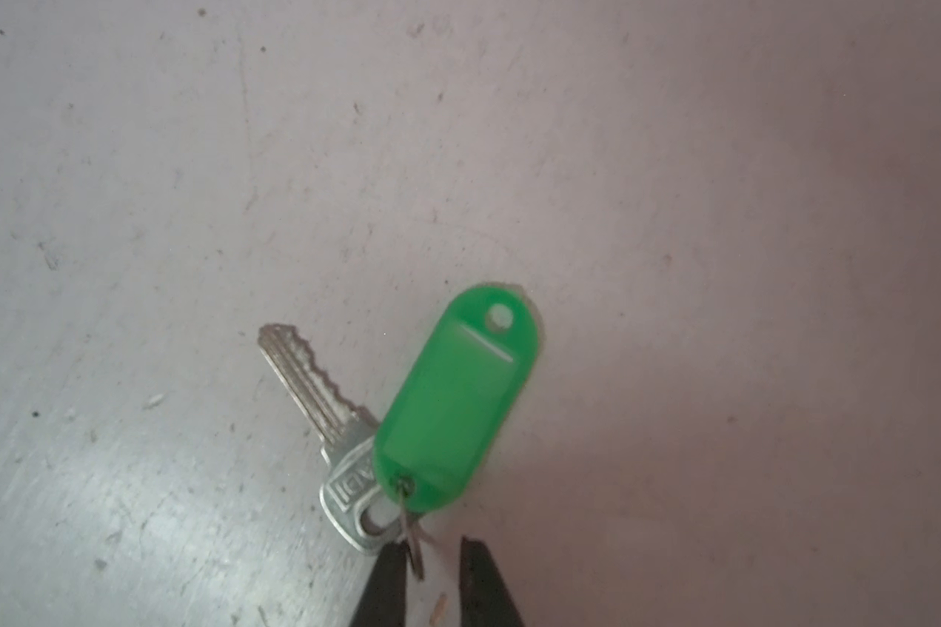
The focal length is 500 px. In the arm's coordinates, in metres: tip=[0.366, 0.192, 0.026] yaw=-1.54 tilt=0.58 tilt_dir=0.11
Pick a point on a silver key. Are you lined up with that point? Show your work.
Silver key: at (315, 390)
Where the gripper would land: (437, 538)
Error right in the image ≈ -0.029 m
Error up in the image ≈ 0.031 m
Image right, in the arm's axes = (cos(yaw), sin(yaw)) = (cos(-1.54), sin(-1.54)) = (0.031, -1.000)
Image up, in the arm's axes = (-sin(yaw), cos(yaw)) = (1.000, 0.031)
Move = error right × image right + error up × image up = -0.029 × (0.031, -1.000) + 0.031 × (1.000, 0.031) = (0.030, 0.030) m
Target = tip + move = (0.366, 0.192) + (0.030, 0.030) = (0.396, 0.222) m
Distance to move = √(0.030² + 0.030²) = 0.042 m
Lined up (within 0.02 m)? 0.042 ≥ 0.02, so no
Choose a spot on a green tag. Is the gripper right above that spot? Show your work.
Green tag: at (454, 408)
Where the gripper would land: (437, 538)
Error right in the image ≈ 0.004 m
Error up in the image ≈ 0.028 m
Image right, in the arm's axes = (cos(yaw), sin(yaw)) = (cos(-1.54), sin(-1.54)) = (0.031, -1.000)
Image up, in the arm's axes = (-sin(yaw), cos(yaw)) = (1.000, 0.031)
Move = error right × image right + error up × image up = 0.004 × (0.031, -1.000) + 0.028 × (1.000, 0.031) = (0.028, -0.003) m
Target = tip + move = (0.366, 0.192) + (0.028, -0.003) = (0.394, 0.189) m
Distance to move = √(0.028² + (-0.003)²) = 0.028 m
Lined up (within 0.02 m)? 0.028 ≥ 0.02, so no
